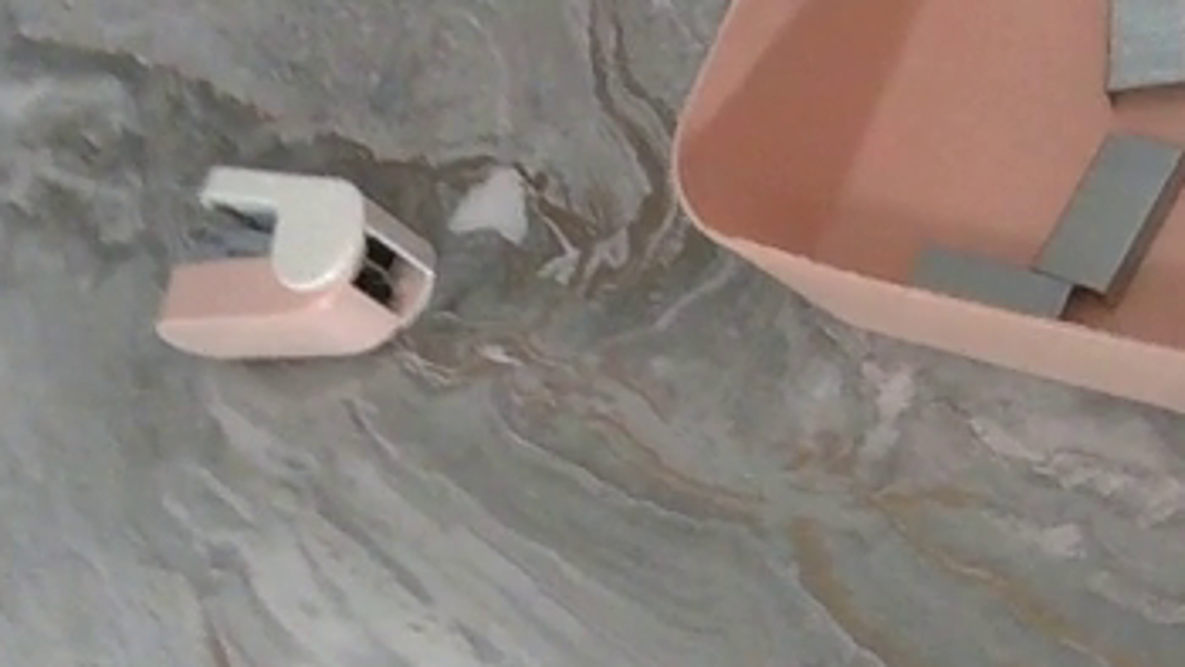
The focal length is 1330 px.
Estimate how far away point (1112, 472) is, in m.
0.20
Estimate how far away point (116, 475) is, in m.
0.33
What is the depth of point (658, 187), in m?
0.27
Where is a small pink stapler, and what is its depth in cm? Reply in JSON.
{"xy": [343, 279], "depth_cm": 27.5}
